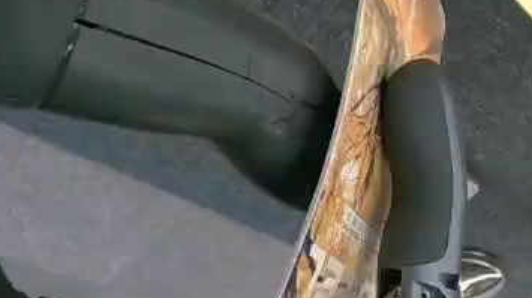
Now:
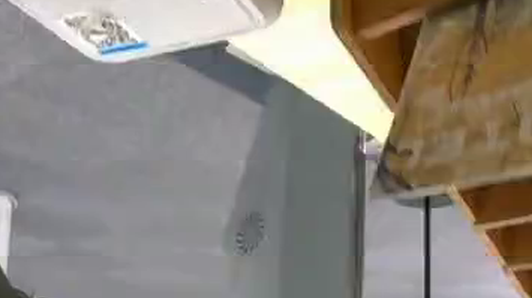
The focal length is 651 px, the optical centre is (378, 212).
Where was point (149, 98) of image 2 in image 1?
[243, 279]
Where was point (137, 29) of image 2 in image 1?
out of view
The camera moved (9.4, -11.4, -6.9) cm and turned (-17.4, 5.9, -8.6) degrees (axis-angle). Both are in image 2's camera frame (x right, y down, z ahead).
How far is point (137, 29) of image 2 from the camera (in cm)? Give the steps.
In image 1: out of view, so can't triangulate
Depth by eye ≈ 22.7 cm
